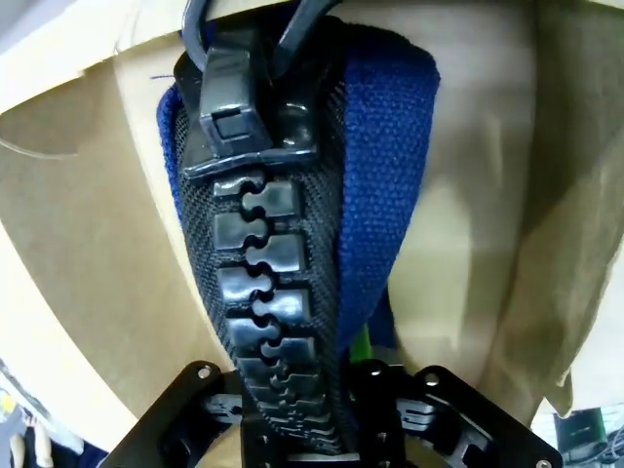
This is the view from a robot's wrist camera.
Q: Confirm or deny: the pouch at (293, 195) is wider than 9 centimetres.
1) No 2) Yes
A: 1) No
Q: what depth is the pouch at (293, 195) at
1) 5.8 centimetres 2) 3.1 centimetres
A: 1) 5.8 centimetres
